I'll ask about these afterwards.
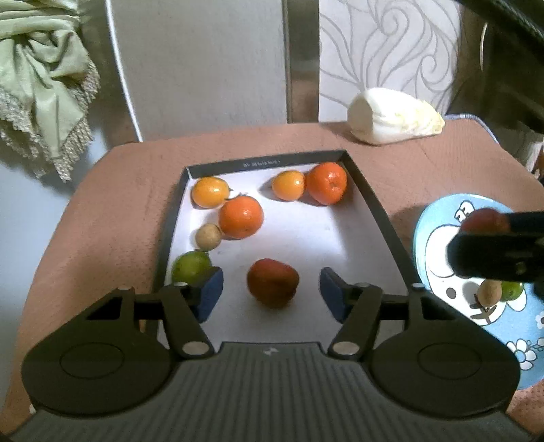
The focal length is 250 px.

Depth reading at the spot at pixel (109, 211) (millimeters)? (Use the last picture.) 270
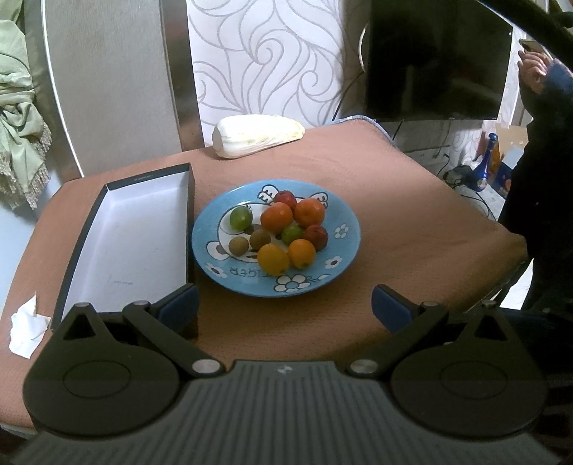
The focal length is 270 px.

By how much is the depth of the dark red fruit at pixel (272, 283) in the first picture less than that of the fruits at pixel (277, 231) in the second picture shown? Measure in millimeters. 177
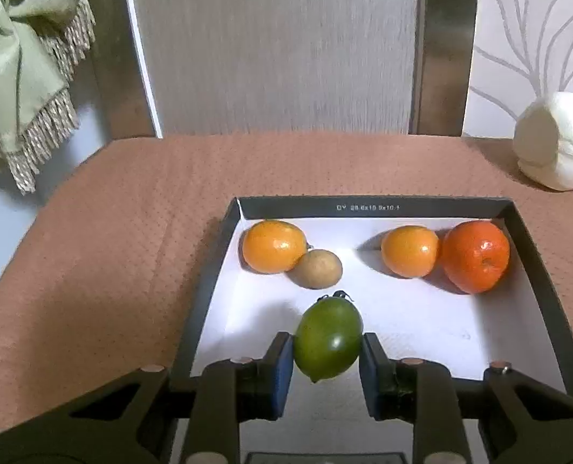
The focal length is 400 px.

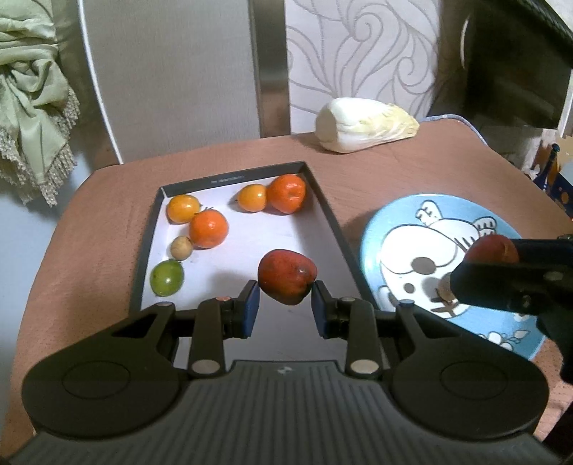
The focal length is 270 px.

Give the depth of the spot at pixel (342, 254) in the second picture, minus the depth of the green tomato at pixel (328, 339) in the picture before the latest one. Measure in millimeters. 161
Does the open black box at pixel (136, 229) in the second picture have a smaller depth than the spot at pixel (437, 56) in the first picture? yes
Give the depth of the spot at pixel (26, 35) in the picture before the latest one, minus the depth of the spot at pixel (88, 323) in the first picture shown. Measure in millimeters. 217
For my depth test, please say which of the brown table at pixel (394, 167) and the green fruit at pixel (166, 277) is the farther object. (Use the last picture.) brown table
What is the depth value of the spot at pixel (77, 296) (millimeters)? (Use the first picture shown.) 183
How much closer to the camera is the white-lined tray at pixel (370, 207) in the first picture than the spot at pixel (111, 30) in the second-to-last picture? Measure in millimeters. 133
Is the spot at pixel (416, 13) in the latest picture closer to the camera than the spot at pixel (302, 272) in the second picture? no
